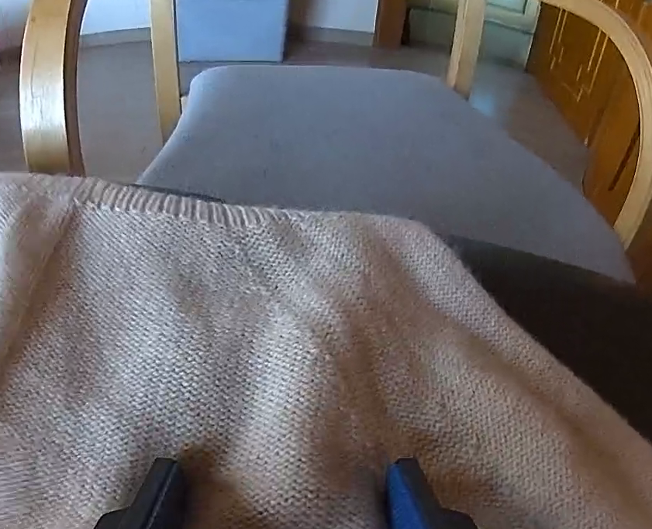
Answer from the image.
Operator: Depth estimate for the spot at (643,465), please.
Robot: Looks like 11.7cm.
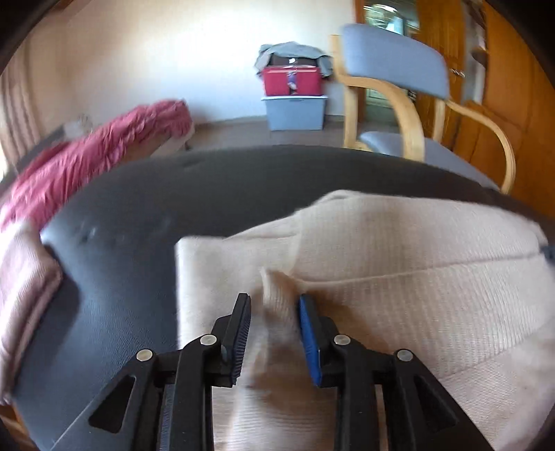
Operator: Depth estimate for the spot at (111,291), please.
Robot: Looks like 15.5cm.
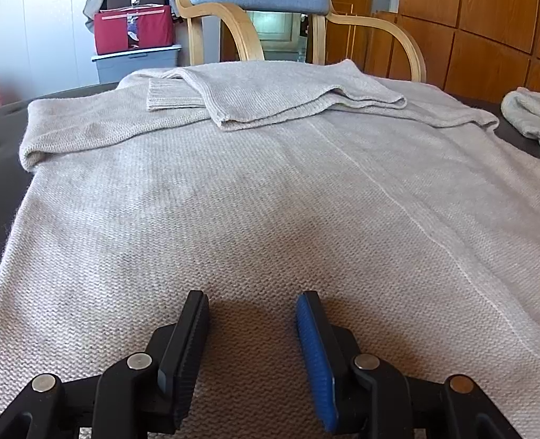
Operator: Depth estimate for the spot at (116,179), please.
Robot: Looks like 19.7cm.
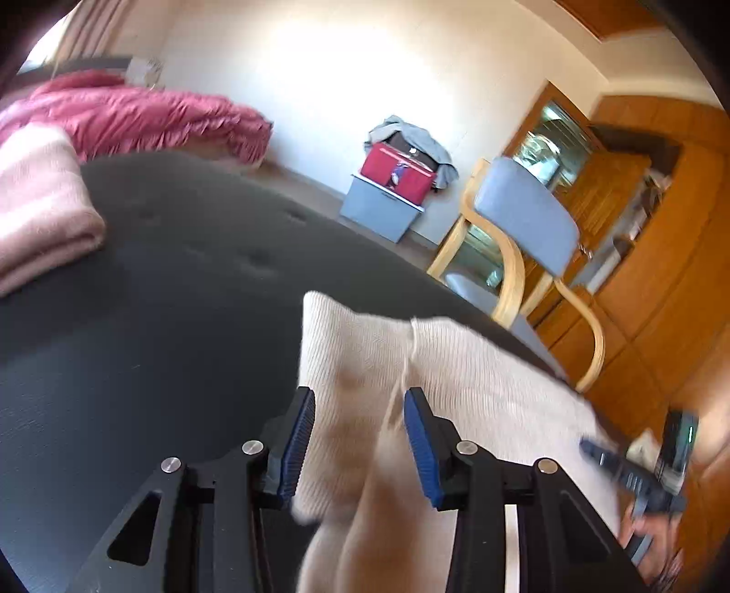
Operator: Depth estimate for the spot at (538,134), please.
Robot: Looks like 197.9cm.
